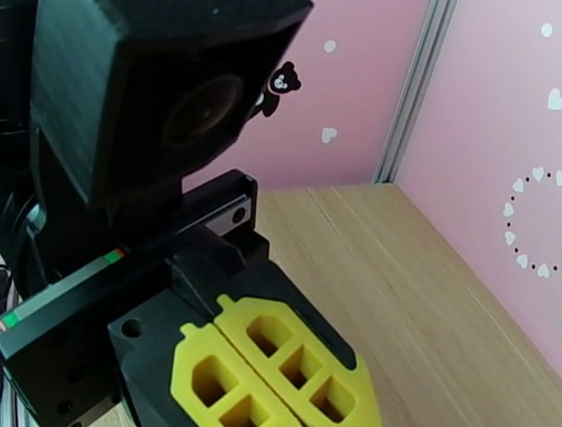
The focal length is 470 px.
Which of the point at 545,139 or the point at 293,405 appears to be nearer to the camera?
the point at 293,405

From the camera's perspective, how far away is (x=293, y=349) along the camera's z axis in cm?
11.6

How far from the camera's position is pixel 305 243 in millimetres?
745

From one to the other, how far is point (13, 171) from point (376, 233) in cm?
70.5

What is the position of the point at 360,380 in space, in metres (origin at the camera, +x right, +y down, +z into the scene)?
(0.020, 0.044, 0.116)

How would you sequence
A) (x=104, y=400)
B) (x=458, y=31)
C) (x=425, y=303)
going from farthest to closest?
(x=458, y=31)
(x=425, y=303)
(x=104, y=400)

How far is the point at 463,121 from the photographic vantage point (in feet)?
2.62

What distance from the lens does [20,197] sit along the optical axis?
6.09 inches

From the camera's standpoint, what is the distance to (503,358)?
0.60 meters

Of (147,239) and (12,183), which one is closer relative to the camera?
(147,239)

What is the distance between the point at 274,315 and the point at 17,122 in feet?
0.37

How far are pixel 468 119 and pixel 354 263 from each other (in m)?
0.34

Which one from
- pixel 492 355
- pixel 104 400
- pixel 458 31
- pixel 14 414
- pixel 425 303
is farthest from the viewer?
pixel 458 31

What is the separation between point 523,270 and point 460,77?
0.37 meters

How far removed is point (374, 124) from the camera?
0.94 metres

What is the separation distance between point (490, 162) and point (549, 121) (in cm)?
14.4

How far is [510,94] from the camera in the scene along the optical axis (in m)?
0.69

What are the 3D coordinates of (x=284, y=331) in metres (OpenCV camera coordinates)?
(0.001, 0.031, 0.120)

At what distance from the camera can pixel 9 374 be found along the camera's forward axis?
3.73 inches

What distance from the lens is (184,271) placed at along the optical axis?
0.395 feet

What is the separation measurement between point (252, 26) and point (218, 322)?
0.07 m

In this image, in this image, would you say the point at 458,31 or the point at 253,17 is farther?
the point at 458,31

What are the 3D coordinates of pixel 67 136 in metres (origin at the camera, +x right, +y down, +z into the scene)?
(-0.039, -0.014, 0.077)
